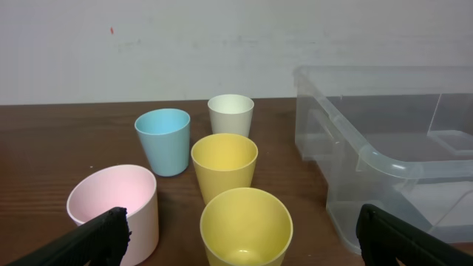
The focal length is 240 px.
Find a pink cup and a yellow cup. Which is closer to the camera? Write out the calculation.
Pink cup: pixel (120, 185), depth ≈ 25.8 cm
Yellow cup: pixel (224, 152), depth ≈ 31.8 cm
Depths: 25.8 < 31.8
Closer: pink cup
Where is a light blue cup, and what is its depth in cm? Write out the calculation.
Location: (163, 125)
Opposite edges: (162, 109), (162, 175)
Size in the image = 175 - 109 = 66 px
True size ≈ 9.8 cm
Distance from the camera = focal length * true size / size in the image = 240 * 9.8 / 66 = 35.6 cm
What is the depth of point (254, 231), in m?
0.240
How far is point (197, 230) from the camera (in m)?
0.281
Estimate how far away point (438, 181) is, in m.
0.189
